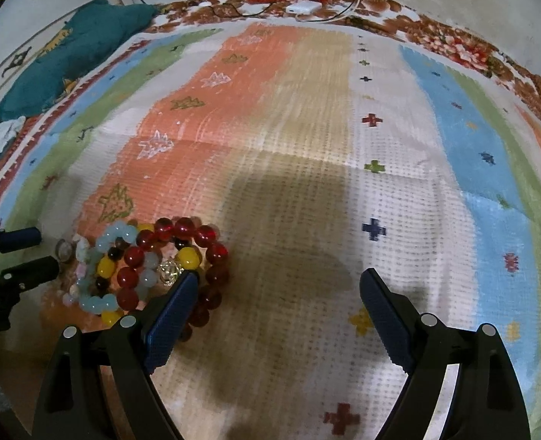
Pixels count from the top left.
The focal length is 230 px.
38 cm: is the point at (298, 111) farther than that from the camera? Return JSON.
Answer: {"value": false}
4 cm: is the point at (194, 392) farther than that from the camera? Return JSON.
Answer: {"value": true}
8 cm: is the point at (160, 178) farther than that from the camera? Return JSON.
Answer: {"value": true}
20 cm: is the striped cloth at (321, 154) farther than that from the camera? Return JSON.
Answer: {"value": false}
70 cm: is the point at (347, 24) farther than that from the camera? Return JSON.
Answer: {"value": false}
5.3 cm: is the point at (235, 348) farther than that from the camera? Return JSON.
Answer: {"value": true}
